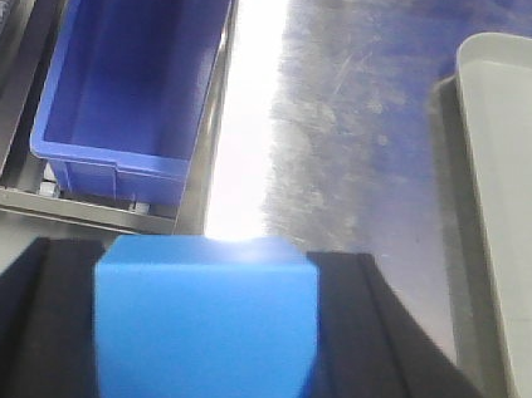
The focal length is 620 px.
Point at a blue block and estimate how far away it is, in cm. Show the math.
Pixel: (208, 360)
Edge pixels: (95, 360), (314, 362)
Size in the image = √((314 − 95)² + (362 − 360)²) = 219 px
True size ≈ 3.1 cm
Distance = focal length × true size / size in the image = 620 × 3.1 / 219 = 8.8 cm
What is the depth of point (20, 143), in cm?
94.6
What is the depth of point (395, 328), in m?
0.092
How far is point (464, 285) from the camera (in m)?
0.301
